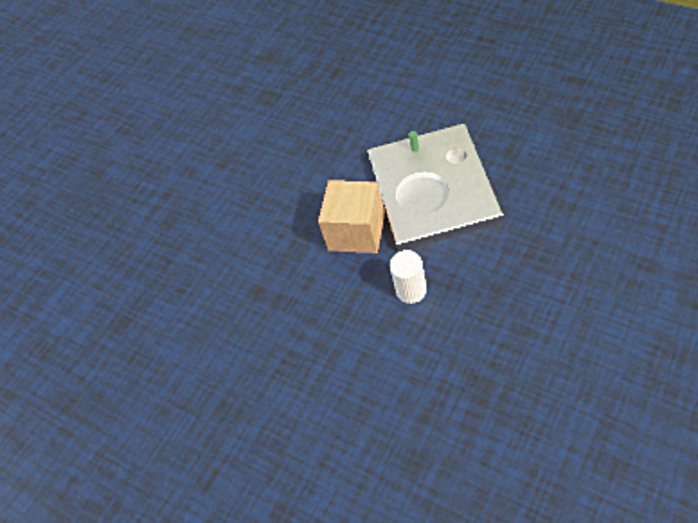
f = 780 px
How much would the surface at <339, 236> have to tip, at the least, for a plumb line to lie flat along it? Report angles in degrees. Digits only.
0
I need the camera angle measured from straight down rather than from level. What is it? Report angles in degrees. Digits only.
34
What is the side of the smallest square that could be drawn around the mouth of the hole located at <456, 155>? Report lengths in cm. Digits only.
1.3
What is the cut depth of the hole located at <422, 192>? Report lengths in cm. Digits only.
0.5
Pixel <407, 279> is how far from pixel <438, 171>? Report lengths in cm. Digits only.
9.0
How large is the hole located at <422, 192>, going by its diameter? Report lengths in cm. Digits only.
3.3
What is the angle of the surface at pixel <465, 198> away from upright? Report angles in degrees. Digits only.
90
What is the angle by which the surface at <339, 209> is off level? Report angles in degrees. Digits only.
0
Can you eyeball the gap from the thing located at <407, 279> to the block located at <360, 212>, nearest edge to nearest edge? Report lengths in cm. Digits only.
2.5
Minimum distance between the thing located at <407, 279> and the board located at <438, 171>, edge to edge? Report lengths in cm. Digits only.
1.9
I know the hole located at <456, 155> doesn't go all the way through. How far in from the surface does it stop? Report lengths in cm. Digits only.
0.7
